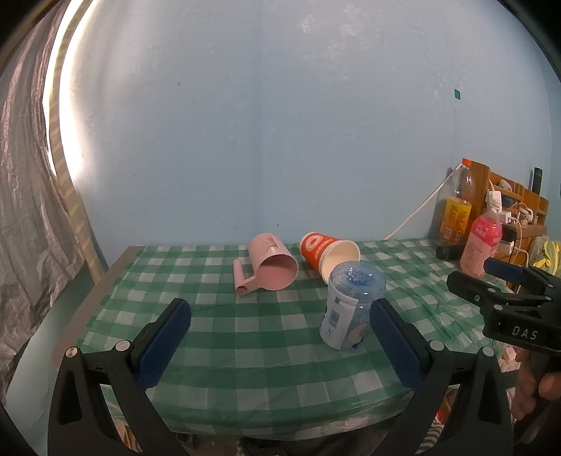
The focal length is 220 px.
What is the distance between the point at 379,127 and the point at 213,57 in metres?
0.402

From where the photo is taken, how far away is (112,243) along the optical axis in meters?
0.462

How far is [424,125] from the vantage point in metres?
0.418

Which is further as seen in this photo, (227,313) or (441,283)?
(441,283)

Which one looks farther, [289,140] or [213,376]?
[289,140]

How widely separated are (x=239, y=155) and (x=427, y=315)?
1.555ft

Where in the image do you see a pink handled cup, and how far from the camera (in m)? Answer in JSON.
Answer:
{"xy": [270, 267], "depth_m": 0.377}

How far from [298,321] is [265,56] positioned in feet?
1.640

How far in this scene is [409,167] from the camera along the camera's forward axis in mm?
464

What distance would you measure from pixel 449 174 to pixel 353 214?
350 millimetres

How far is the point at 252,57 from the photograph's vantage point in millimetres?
331

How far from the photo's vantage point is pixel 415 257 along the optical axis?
0.458 meters

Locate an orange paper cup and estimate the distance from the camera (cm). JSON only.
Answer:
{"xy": [328, 254], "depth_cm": 34.5}

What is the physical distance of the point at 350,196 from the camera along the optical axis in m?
0.484

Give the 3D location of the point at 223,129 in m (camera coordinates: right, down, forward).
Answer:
(-0.114, -0.215, 0.394)

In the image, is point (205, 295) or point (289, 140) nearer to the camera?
point (205, 295)

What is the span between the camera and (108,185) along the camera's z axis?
40.0 centimetres

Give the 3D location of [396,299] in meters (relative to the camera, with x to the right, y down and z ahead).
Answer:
(0.212, 0.117, 0.335)

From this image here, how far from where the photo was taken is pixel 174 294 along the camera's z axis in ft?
1.068

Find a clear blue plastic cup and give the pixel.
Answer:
(352, 303)

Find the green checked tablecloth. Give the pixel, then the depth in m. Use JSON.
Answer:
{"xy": [245, 333], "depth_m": 0.271}

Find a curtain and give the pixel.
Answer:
(25,210)
